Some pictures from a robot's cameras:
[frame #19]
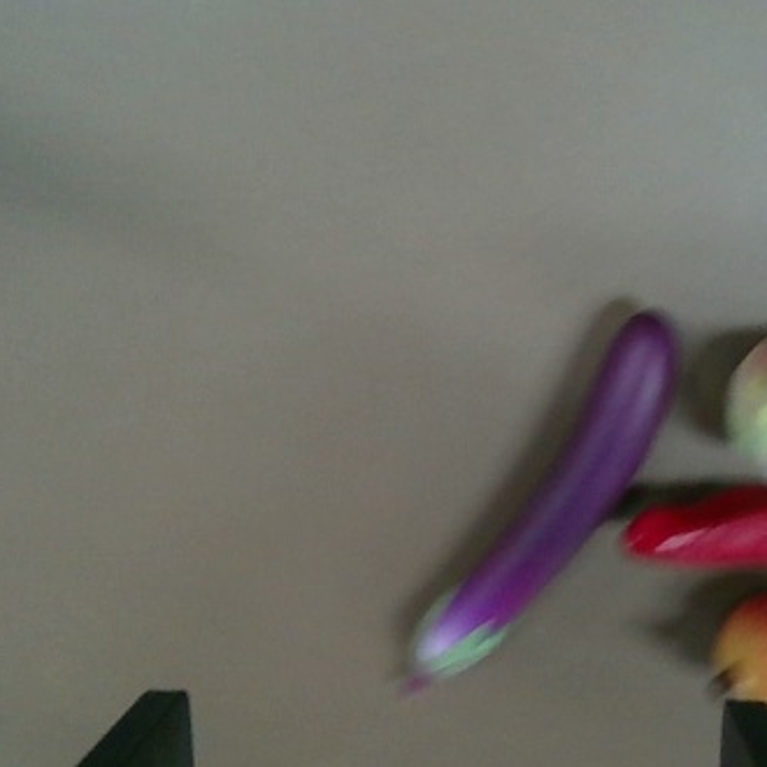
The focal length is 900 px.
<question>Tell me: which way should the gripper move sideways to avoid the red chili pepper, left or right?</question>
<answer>Left</answer>
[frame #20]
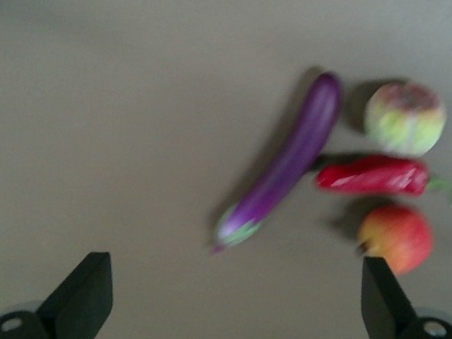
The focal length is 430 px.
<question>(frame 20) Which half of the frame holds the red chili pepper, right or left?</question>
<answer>Right</answer>
